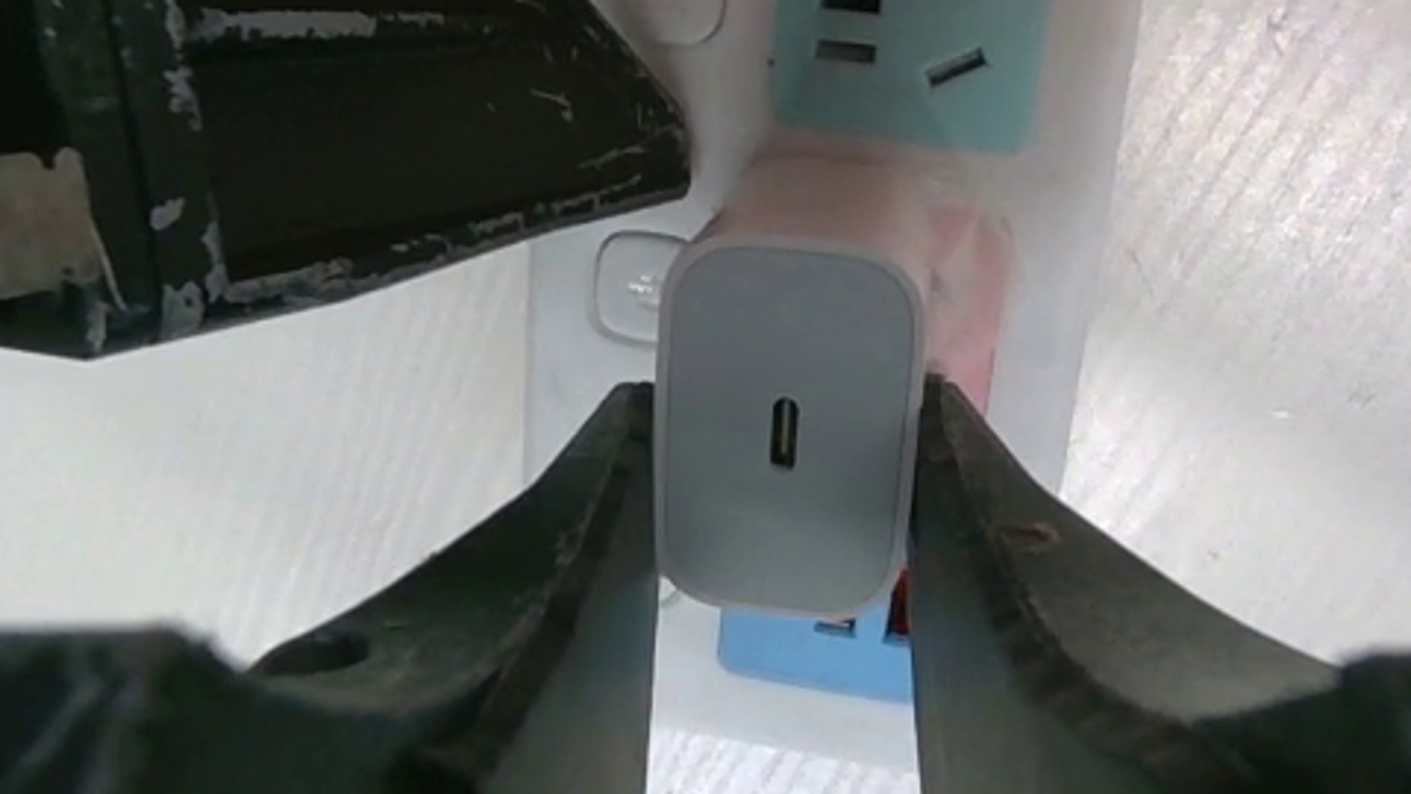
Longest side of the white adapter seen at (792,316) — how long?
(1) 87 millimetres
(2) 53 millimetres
2
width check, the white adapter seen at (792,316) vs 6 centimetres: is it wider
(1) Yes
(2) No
2
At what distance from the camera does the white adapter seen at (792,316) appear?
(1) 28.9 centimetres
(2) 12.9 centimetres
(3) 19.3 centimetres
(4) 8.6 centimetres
2
